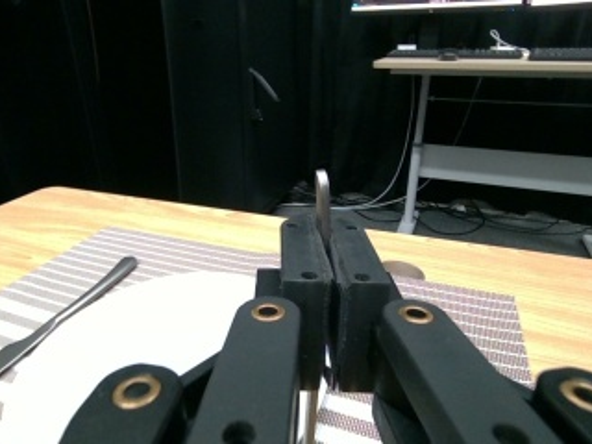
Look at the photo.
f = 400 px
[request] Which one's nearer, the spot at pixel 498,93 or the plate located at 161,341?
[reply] That would be the plate located at 161,341.
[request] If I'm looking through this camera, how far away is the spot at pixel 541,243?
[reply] I'd estimate 1.67 metres.
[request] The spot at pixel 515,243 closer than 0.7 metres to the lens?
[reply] No.
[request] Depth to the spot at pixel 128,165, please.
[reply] About 1.52 metres from the camera.
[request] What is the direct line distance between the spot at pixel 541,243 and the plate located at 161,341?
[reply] 1.75 metres
